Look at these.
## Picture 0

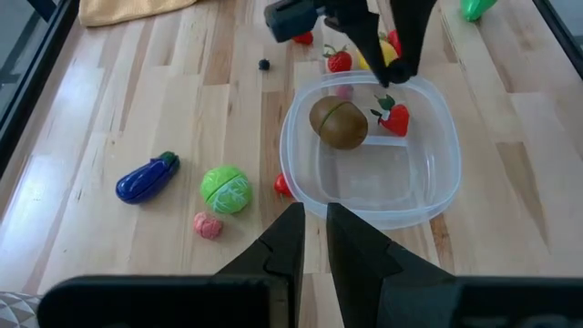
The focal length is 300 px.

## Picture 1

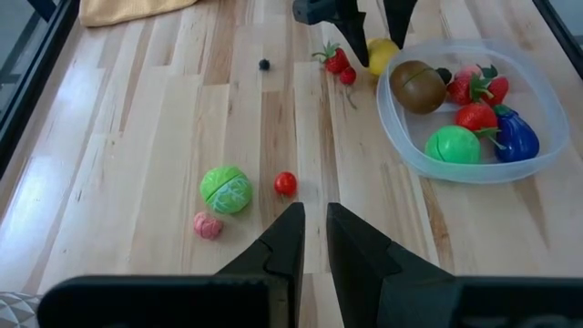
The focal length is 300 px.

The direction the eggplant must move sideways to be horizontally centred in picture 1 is left.
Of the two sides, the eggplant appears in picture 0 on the left.
